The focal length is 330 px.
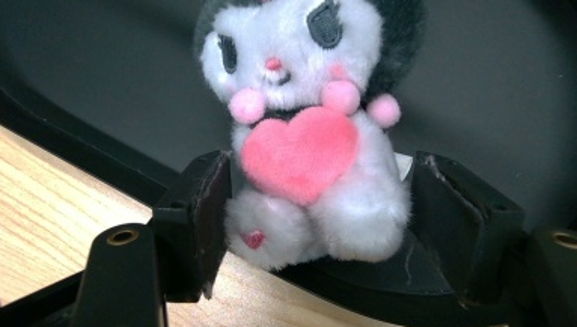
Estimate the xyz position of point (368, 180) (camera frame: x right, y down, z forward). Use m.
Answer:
(0.017, 0.004, 0.071)

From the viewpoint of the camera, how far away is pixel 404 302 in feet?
0.40

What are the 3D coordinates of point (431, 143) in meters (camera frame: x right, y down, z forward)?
(0.057, -0.008, 0.129)

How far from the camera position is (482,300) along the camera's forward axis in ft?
0.23

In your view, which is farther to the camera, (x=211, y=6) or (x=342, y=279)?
(x=342, y=279)

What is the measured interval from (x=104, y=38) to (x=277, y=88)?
0.11m

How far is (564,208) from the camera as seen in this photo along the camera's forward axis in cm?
12.2

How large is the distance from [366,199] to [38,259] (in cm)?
14.9

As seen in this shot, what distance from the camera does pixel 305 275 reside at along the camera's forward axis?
0.408 feet

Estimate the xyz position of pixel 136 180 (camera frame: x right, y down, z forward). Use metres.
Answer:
(-0.062, 0.007, 0.134)

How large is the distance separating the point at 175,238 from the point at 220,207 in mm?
18

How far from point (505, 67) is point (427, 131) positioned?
4.1cm

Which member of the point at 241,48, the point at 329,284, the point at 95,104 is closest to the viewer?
the point at 241,48

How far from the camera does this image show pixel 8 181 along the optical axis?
147 millimetres

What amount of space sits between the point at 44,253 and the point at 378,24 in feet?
0.53

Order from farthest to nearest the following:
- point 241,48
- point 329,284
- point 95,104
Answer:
point 95,104 > point 329,284 > point 241,48

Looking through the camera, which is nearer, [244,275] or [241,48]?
[241,48]

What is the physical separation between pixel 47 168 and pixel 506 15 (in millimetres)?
206

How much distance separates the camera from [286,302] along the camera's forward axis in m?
0.13

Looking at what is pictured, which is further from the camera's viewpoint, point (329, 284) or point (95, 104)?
point (95, 104)

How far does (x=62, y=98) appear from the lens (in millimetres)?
147

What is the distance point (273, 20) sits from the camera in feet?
0.30

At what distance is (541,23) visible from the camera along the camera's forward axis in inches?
5.03
